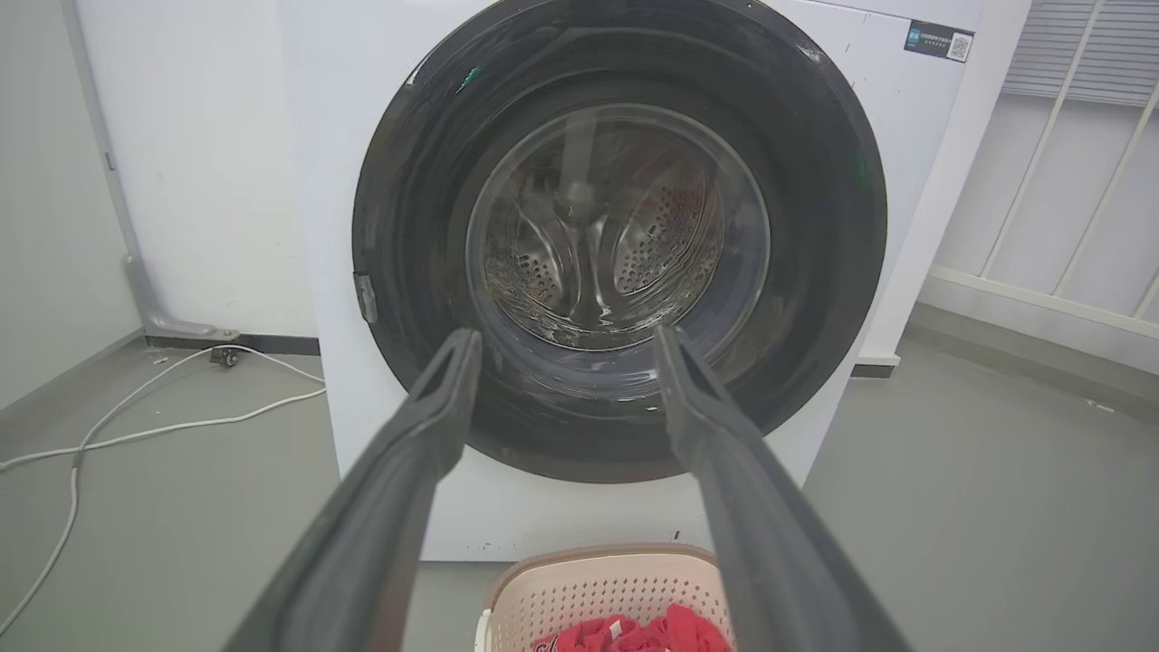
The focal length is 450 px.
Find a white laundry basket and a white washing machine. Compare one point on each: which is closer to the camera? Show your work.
White laundry basket: at (569, 587), depth ≈ 53.6 cm
White washing machine: at (634, 161), depth ≈ 44.3 cm
Depths: 44.3 < 53.6
Closer: white washing machine
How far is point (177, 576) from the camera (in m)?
0.60
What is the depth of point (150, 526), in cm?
66.1
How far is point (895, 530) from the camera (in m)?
0.78
